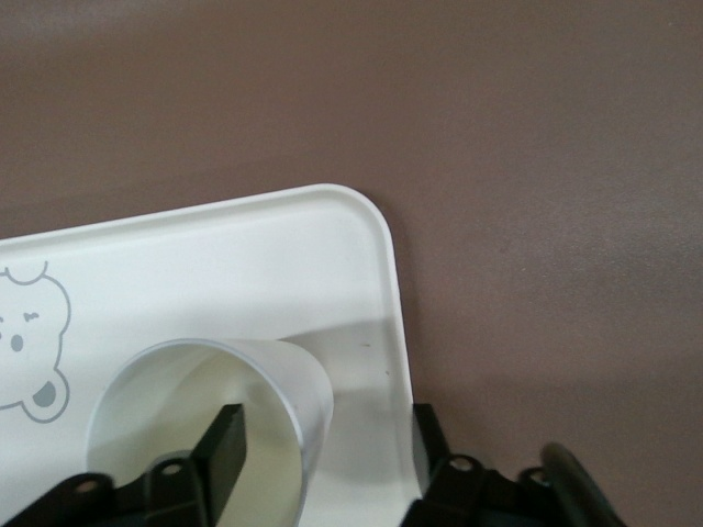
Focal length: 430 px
**Question:** which direction should the robot hand go, and how much, to face the tray at (220, 264) straight on
Roughly is fine.
**Answer:** 6 cm left, 5 cm up

**Question:** Tell me how much farther the gripper must advance to line up with the tray at (220, 264). Roughly is fine.
**Answer:** 7 cm

